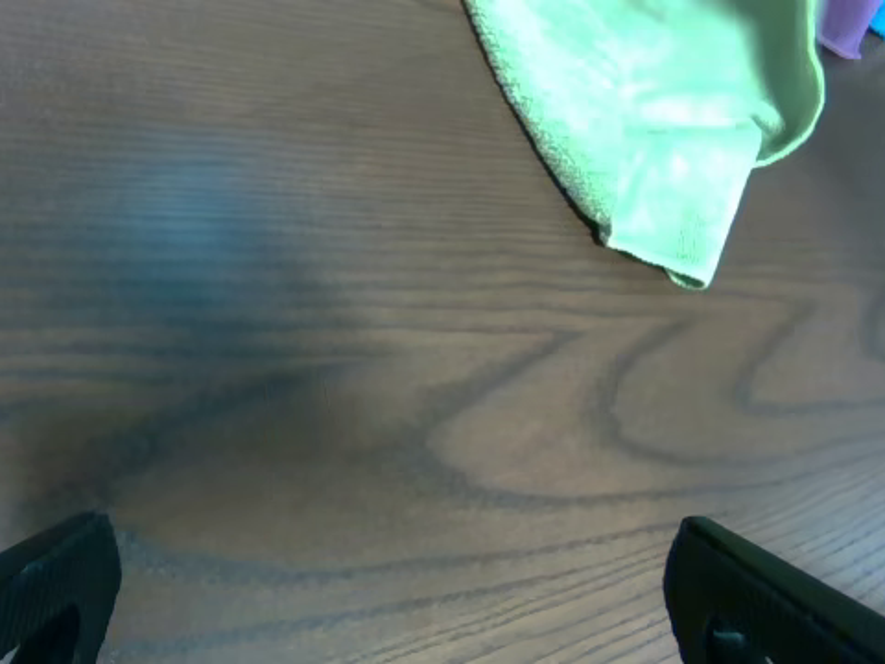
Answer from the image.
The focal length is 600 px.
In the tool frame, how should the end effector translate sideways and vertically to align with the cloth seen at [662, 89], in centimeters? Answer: right: 14.9, then up: 4.9
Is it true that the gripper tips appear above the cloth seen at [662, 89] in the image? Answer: no
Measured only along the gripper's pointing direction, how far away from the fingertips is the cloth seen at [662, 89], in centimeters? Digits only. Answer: 27.6
